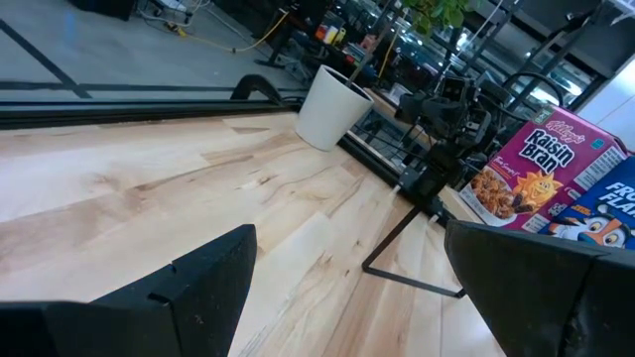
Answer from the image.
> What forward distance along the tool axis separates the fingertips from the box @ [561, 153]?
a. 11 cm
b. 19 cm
b
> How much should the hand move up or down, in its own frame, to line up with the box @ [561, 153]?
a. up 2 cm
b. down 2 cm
b
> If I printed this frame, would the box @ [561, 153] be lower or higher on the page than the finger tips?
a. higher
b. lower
a
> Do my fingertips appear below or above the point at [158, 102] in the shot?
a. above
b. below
b
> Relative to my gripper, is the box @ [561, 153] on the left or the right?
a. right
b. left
a
